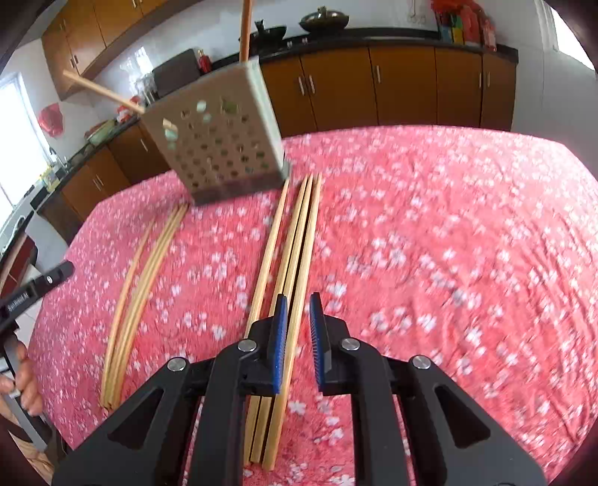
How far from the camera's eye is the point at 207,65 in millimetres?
1255

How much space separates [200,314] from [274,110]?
4.247ft

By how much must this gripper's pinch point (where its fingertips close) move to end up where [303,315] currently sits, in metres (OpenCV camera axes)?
(0.002, 0.013, 0.023)

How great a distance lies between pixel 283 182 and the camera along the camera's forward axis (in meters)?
0.26

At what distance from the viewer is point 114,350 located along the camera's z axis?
0.518 feet

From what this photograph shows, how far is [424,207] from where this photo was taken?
0.19 meters

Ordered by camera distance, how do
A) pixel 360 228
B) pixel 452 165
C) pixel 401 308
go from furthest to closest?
pixel 452 165 > pixel 360 228 > pixel 401 308

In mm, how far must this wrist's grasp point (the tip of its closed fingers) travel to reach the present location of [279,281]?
42

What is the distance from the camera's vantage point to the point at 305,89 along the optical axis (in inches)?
42.24

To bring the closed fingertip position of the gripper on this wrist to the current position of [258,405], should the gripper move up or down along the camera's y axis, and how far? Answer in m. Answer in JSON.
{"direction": "down", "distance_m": 0.063}

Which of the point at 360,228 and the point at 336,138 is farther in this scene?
the point at 336,138

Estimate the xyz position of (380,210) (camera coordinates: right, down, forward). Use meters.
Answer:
(0.074, -0.029, 0.199)

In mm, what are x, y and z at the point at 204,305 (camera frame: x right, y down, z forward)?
(-78, 52, 174)

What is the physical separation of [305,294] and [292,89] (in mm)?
1269

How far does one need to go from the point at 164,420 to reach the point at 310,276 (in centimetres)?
14.0

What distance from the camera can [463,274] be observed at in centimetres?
13.8

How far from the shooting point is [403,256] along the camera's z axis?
0.16 m

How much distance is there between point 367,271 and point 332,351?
9.6 centimetres

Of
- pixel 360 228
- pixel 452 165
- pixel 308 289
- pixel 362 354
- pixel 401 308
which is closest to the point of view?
pixel 362 354

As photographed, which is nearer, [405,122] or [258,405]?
[258,405]

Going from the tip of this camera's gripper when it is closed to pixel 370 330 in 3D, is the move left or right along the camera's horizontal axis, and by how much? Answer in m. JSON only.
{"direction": "right", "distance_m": 0.044}

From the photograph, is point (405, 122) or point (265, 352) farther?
point (405, 122)

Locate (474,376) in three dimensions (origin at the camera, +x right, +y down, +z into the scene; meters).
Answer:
(0.108, 0.082, 0.092)

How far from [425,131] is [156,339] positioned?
426 millimetres

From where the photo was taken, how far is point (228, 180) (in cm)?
24.9

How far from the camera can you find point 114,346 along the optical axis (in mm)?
161

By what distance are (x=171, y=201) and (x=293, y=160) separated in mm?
191
